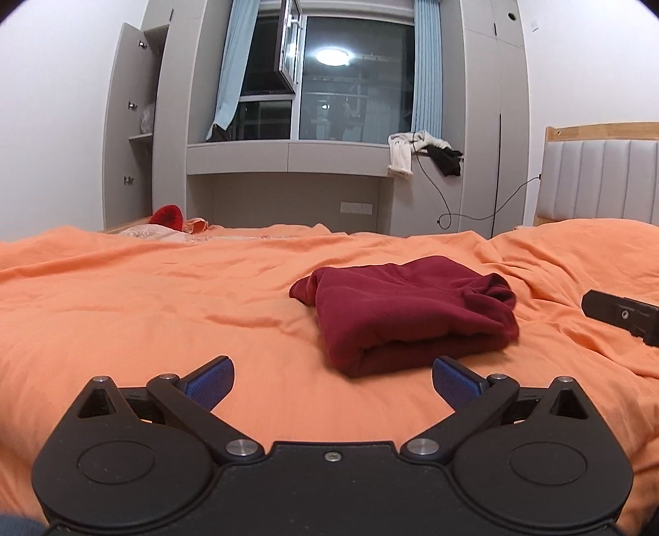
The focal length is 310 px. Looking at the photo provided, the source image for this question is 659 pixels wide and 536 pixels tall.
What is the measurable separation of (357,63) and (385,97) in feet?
1.374

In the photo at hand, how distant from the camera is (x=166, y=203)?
178.8cm

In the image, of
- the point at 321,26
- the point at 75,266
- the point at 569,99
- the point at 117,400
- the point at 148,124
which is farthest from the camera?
the point at 321,26

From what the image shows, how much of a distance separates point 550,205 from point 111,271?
70.64 inches

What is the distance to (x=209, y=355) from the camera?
250 mm

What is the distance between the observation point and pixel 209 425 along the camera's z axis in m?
0.068

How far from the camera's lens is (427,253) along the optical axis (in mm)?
724

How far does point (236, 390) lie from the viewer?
218 millimetres

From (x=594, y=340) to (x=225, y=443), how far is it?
1.492ft

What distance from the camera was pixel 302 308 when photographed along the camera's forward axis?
401 millimetres

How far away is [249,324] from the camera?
33.7 centimetres

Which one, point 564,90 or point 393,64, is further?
point 393,64

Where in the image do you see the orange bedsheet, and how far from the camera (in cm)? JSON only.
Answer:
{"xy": [144, 300], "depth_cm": 35.3}

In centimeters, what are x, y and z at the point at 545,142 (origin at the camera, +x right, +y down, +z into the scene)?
(116.7, -80.0, 129.3)

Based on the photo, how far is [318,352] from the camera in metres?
0.294

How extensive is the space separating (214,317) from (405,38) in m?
3.069

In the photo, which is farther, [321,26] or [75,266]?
[321,26]

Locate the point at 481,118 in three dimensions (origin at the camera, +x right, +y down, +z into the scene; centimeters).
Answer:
(97.7, -112.8, 169.6)
